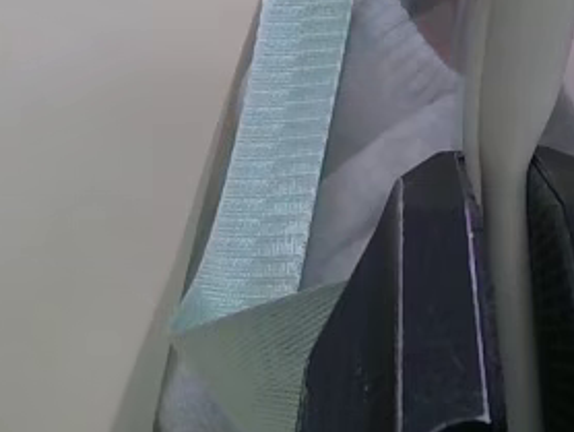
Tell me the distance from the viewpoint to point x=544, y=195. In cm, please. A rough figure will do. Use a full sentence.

The camera sees point x=544, y=195 at a depth of 7cm.

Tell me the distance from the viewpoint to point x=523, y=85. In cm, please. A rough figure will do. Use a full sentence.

The camera sees point x=523, y=85 at a depth of 8cm.

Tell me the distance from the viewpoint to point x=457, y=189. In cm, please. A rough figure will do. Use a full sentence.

The camera sees point x=457, y=189 at a depth of 8cm.

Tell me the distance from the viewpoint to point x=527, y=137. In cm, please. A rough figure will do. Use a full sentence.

The camera sees point x=527, y=137 at a depth of 8cm.

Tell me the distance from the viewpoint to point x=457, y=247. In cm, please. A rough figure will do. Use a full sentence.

The camera sees point x=457, y=247 at a depth of 7cm.

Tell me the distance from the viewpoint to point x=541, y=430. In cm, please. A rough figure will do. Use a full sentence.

The camera sees point x=541, y=430 at a depth of 7cm.

